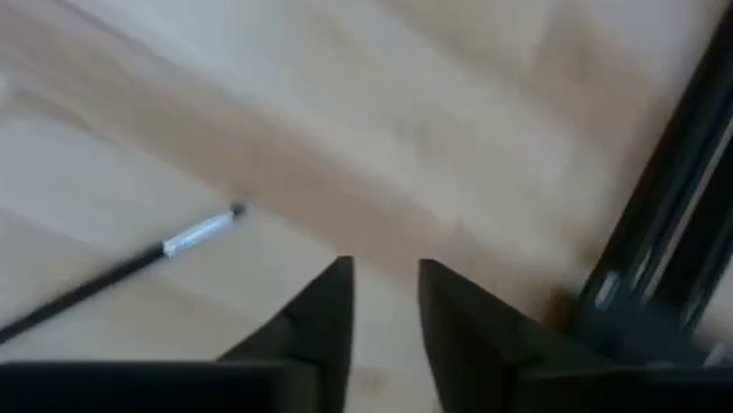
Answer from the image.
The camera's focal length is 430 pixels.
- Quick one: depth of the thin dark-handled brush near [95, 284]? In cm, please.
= 17.4
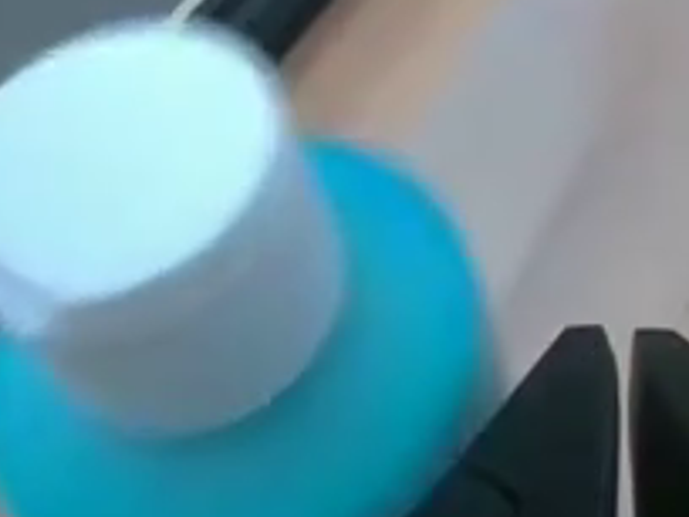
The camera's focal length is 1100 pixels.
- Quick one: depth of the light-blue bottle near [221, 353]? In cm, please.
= 9.0
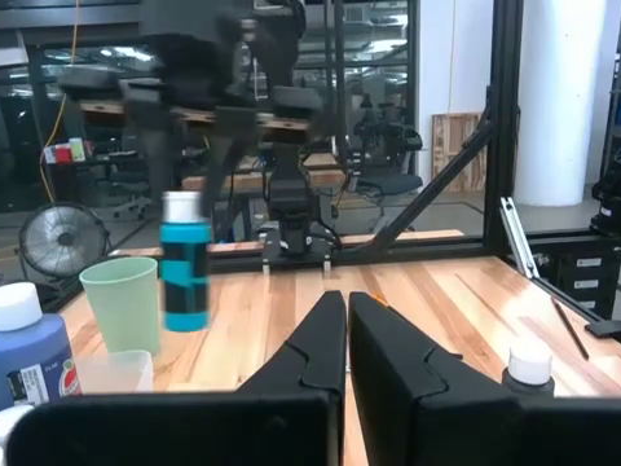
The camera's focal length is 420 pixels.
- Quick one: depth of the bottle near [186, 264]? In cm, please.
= 29.3
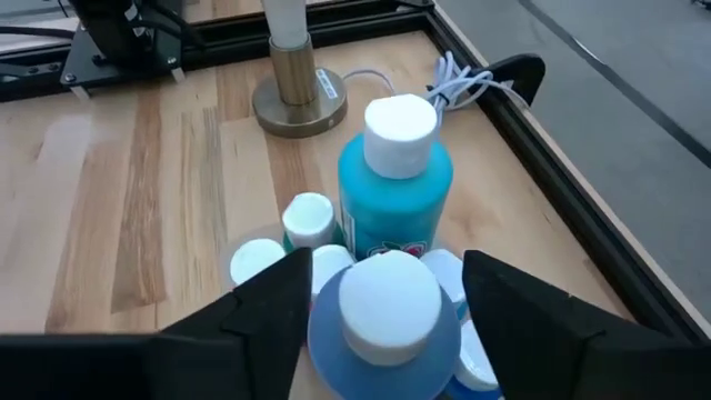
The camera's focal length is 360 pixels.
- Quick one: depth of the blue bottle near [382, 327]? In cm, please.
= 9.2
